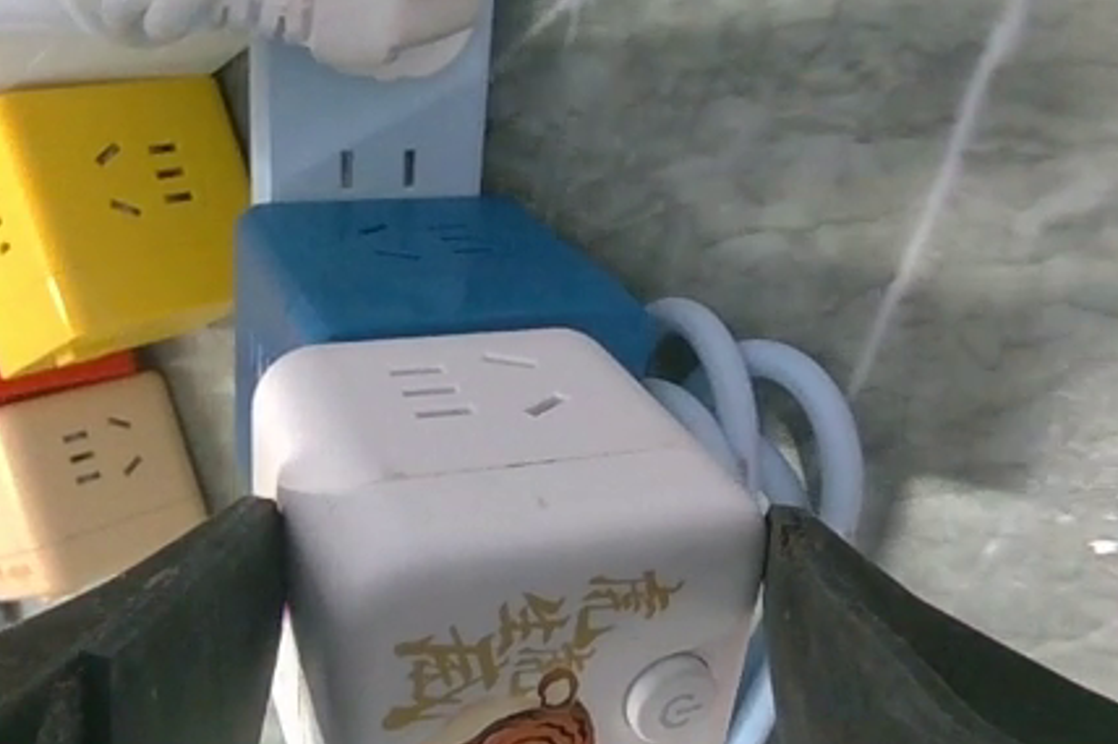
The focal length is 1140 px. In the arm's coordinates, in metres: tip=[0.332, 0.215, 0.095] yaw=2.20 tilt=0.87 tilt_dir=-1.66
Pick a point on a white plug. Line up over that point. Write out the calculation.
White plug: at (518, 523)
Where the gripper would land: (522, 523)
Gap right in the image ≈ 0.009 m
Gap up in the image ≈ 0.008 m
Image right, in the arm's axes = (cos(yaw), sin(yaw)) = (cos(2.20), sin(2.20)) = (-0.589, 0.808)
Image up, in the arm's axes = (-sin(yaw), cos(yaw)) = (-0.808, -0.589)
Move = gap right × image right + gap up × image up = 0.009 × (-0.589, 0.808) + 0.008 × (-0.808, -0.589) = (-0.012, 0.003) m
Goal = tip + move = (0.332, 0.215) + (-0.012, 0.003) = (0.320, 0.218) m
Length of the move = √((-0.012)² + 0.003²) = 0.012 m
Lined up already (within 0.02 m)? 0.012 < 0.02, so yes
